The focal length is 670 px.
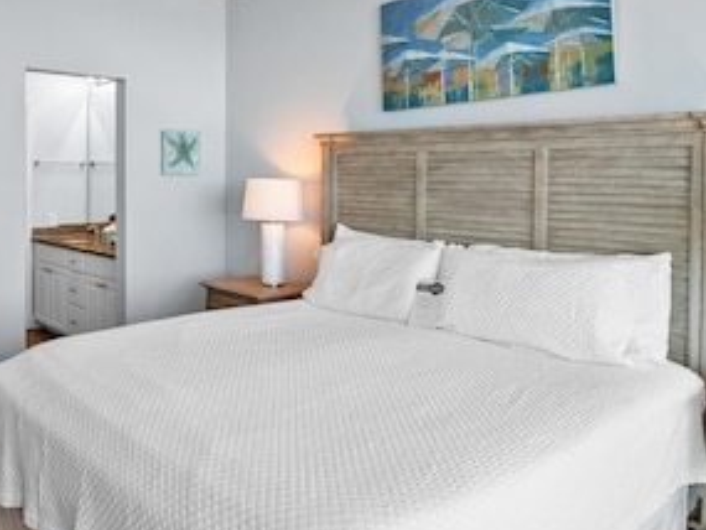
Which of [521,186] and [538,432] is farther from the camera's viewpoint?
[521,186]

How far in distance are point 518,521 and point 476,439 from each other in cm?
22

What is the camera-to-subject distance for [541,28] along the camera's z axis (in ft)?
10.5

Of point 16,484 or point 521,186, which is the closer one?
point 16,484

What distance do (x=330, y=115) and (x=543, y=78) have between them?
1.35 m

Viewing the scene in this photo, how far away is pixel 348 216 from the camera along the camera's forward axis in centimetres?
397

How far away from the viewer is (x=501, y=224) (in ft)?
11.0

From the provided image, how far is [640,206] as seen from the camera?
296 centimetres

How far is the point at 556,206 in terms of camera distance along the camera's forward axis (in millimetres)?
3181

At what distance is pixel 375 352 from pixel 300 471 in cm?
104

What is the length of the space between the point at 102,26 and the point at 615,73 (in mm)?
2930

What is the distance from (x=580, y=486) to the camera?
1917 millimetres

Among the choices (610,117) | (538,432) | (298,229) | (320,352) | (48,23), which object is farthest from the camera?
(298,229)

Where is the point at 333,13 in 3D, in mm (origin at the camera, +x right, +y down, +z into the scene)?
(-137, -1562, 4006)

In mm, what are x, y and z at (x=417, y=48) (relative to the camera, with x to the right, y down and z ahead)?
(328, -1192, 3627)

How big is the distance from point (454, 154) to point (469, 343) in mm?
1102

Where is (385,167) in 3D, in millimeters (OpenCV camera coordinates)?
(152, -562, 3758)

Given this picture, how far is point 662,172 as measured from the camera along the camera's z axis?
9.50 feet

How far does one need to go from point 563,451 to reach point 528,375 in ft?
1.86

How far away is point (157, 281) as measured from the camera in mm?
4486

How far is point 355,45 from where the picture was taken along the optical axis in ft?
12.9

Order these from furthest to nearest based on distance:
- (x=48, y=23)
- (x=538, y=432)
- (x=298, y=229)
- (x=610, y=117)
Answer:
1. (x=298, y=229)
2. (x=48, y=23)
3. (x=610, y=117)
4. (x=538, y=432)

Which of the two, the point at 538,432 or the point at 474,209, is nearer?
the point at 538,432
